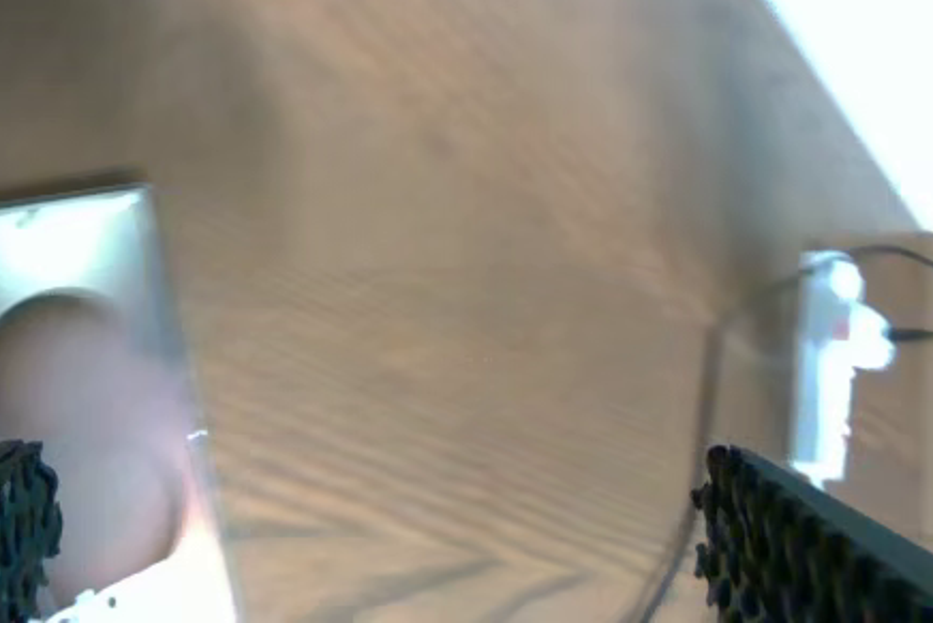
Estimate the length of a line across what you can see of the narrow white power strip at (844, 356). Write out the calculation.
Physical span ~ 20.5 cm
Endpoints: (837, 481), (850, 259)
Span in pixels = sqrt((850 - 837)**2 + (481 - 259)**2) = 222 px
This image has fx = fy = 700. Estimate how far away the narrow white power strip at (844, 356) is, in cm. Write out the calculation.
Depth = focal length * physical span / span in pixels = 700 * 20.5 / 222 = 64.6 cm
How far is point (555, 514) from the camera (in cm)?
39.0
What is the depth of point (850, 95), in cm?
76.9
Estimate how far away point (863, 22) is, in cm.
66.5
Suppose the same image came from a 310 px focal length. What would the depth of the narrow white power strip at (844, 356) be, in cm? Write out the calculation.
Depth = focal length * physical span / span in pixels = 310 * 20.5 / 222 = 28.6 cm
